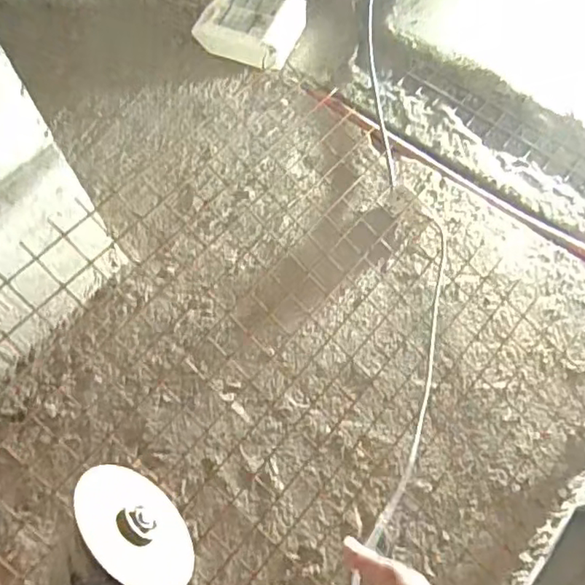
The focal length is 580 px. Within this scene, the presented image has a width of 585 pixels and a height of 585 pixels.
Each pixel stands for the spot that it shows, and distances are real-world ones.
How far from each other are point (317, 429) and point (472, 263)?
50.4 cm

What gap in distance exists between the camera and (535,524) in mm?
1121

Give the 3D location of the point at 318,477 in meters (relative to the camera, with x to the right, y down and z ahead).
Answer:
(0.051, 0.362, 1.154)

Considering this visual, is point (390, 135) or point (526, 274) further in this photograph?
point (390, 135)

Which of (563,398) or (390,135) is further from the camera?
(390,135)

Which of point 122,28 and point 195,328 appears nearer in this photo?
point 195,328

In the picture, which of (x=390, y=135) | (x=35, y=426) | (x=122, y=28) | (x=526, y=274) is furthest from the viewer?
(x=122, y=28)

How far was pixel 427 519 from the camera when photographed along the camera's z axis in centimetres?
111.8

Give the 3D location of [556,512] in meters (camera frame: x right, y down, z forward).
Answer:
(0.496, 0.414, 1.119)

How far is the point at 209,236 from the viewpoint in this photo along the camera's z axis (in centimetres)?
140.7

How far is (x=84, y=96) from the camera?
1.57 metres

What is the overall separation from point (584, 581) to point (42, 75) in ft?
5.66

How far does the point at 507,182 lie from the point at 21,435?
48.83 inches

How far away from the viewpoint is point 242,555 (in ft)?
3.58

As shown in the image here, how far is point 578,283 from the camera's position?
4.353 feet

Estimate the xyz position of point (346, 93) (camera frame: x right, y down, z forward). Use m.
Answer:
(0.145, -0.534, 1.563)

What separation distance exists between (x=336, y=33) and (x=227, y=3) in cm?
31.1

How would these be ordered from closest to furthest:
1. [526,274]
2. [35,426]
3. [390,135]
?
1. [35,426]
2. [526,274]
3. [390,135]

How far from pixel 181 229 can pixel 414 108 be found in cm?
68.8

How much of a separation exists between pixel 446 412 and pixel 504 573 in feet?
0.98

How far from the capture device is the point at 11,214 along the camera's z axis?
3.219 ft

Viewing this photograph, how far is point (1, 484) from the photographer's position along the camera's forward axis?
3.851ft

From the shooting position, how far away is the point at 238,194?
1.46 metres
